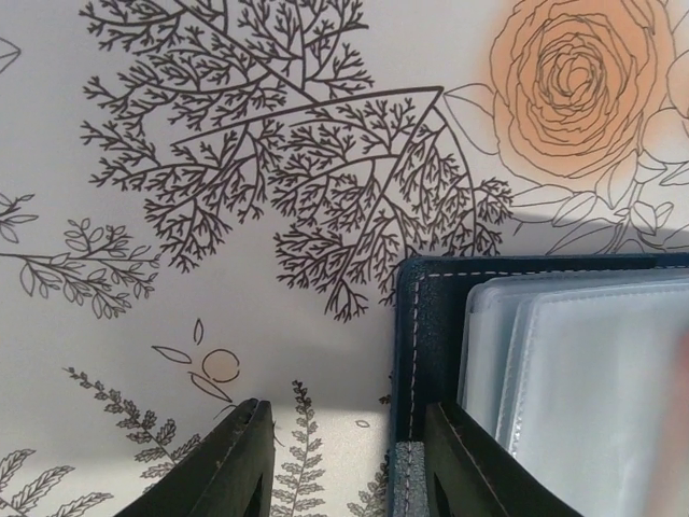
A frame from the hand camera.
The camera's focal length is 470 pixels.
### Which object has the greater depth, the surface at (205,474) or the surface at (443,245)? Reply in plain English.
That would be the surface at (443,245).

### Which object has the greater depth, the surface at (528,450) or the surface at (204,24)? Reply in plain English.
That would be the surface at (528,450).

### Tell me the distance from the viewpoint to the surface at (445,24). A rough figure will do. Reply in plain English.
It's 8 cm away.

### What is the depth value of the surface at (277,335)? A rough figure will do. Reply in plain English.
Maybe 9 cm.

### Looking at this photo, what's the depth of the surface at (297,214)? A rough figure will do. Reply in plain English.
9 cm, roughly.

